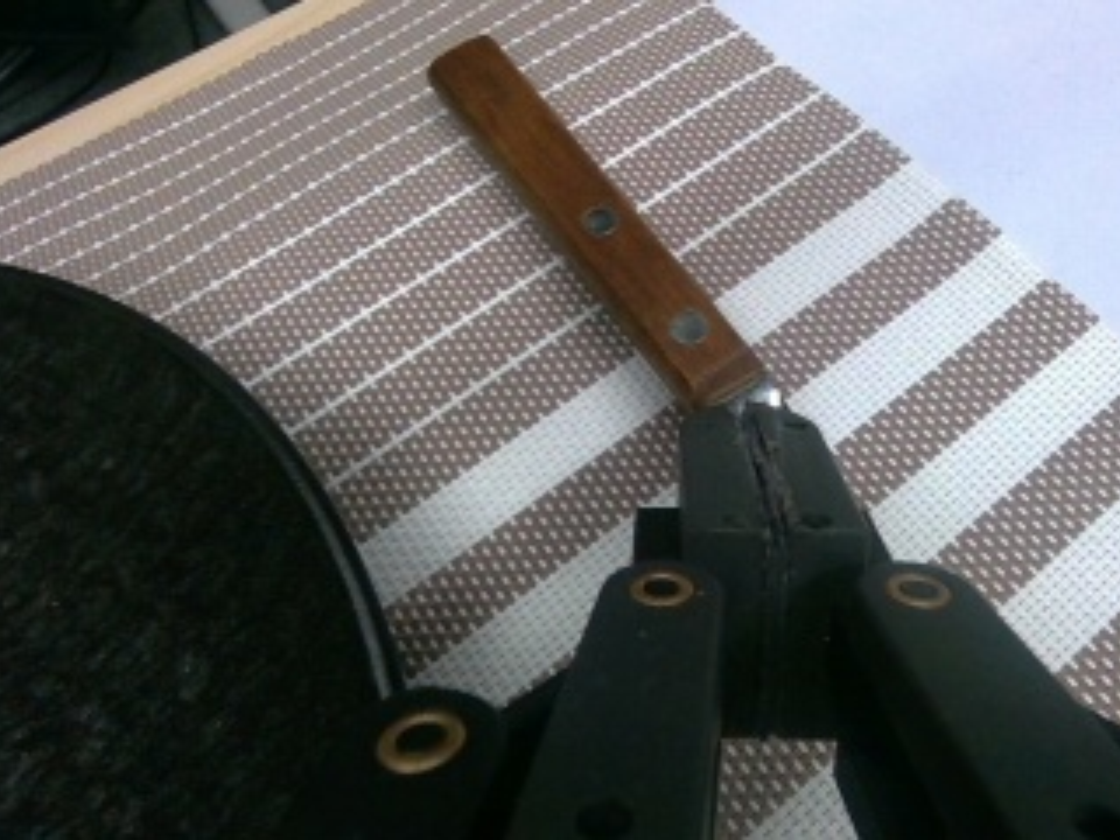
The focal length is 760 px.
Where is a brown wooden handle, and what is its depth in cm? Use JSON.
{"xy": [663, 306], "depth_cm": 11.0}
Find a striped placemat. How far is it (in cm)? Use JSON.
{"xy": [292, 215], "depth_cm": 15.0}
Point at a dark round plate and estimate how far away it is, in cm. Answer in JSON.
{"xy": [162, 649], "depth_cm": 9.9}
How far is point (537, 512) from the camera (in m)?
0.120
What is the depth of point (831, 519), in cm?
7.9
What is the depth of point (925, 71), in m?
0.156
